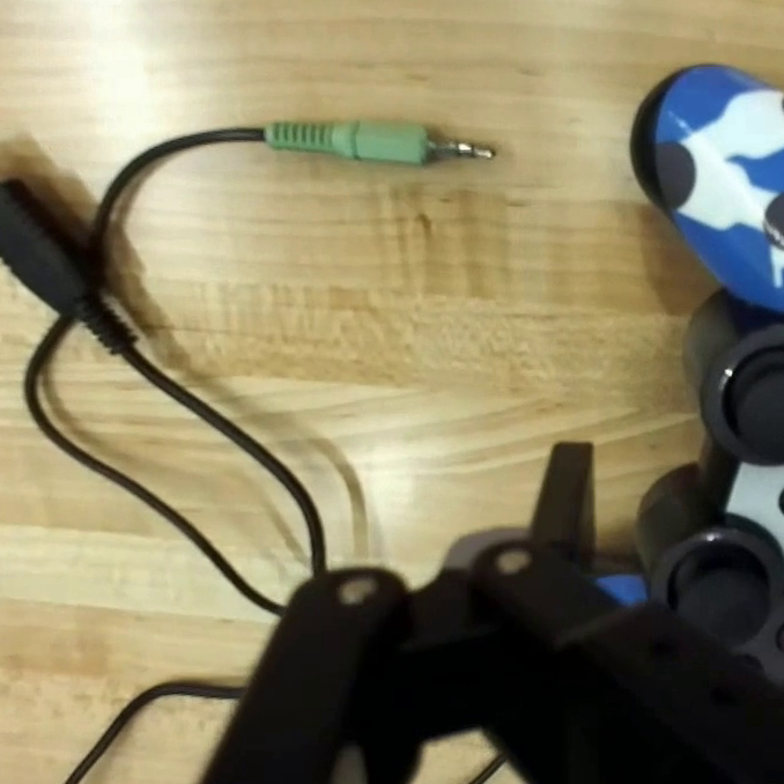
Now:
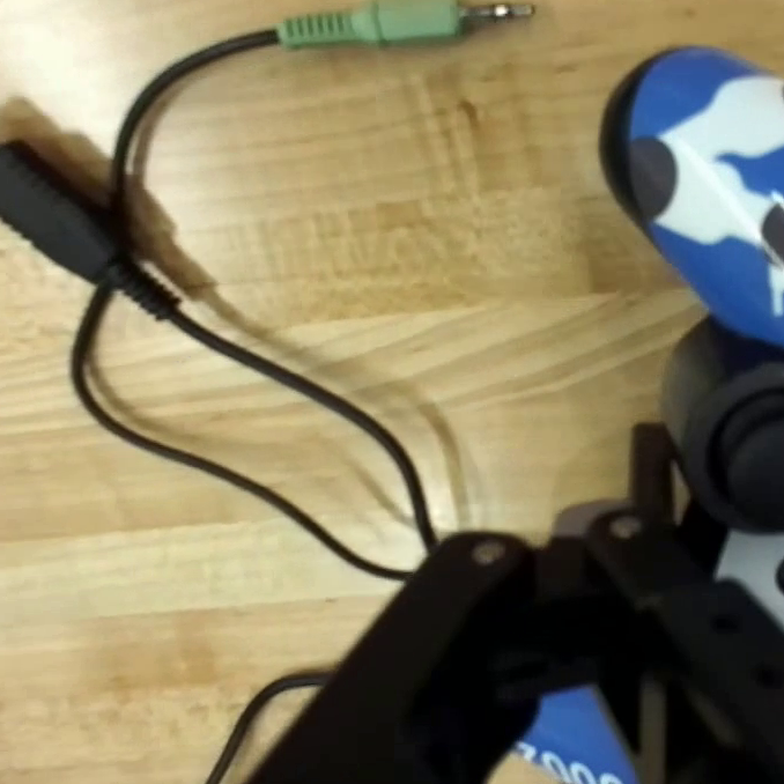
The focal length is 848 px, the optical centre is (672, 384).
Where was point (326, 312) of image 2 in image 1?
[268, 369]
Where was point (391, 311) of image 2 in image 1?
[327, 379]
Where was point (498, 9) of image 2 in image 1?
[462, 146]
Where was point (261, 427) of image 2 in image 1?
[189, 457]
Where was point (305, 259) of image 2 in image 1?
[257, 321]
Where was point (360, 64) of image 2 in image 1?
[335, 167]
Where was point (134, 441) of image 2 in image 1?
[68, 449]
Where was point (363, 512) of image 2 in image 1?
[270, 549]
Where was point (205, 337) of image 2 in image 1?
[149, 372]
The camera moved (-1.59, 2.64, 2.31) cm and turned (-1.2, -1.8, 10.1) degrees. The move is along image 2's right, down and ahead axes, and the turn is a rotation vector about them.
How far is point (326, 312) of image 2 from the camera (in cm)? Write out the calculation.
In image 1: (268, 369)
Lens distortion: small
With the camera's turn undone = (268, 369) rotated by (1.2, 1.8, -10.1) degrees = (302, 419)
Parallax in y = 419 - 312 = 107 px
Pixels from centre = 419 - 384 = 35 px
Depth = (focal length · move down - pixels from centre · move ahead) / parallax = (848 · 2.64 - 35 · 2.31) / 107 = (2238.72 - 80.85) / 107 = 2157.87 / 107 = 20.2 cm
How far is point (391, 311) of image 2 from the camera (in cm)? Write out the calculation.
In image 1: (327, 379)
Lens distortion: small
With the camera's turn undone = (327, 379) rotated by (1.2, 1.8, -10.1) degrees = (361, 419)
Parallax in y = 419 - 311 = 108 px
Pixels from centre = 419 - 384 = 35 px
Depth = (focal length · move down - pixels from centre · move ahead) / parallax = (848 · 2.64 - 35 · 2.31) / 108 = (2238.72 - 80.85) / 108 = 2157.87 / 108 = 20.0 cm
